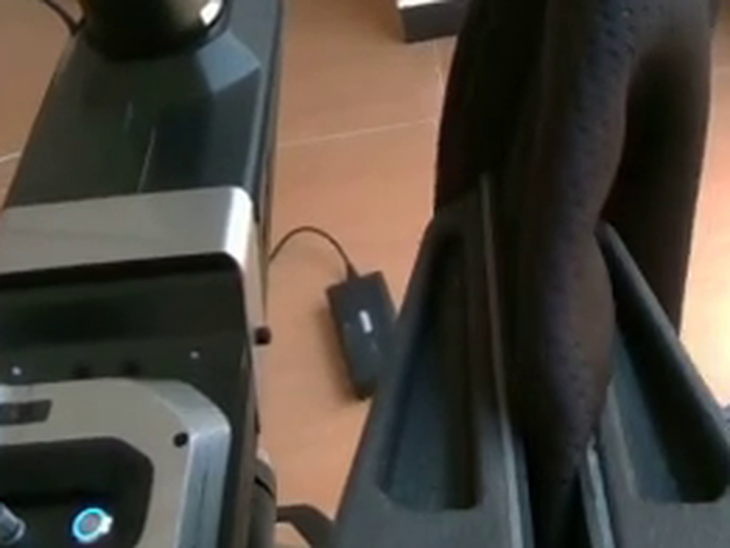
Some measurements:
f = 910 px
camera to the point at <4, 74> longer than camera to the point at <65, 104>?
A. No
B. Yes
B
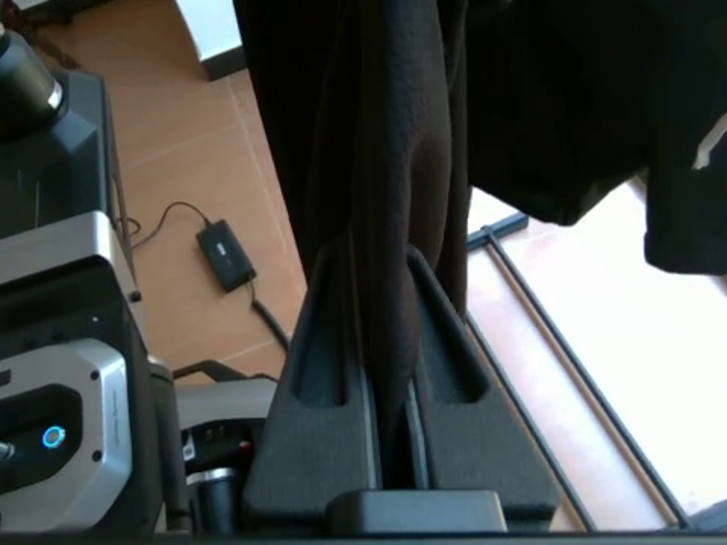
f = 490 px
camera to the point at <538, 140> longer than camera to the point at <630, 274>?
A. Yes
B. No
B
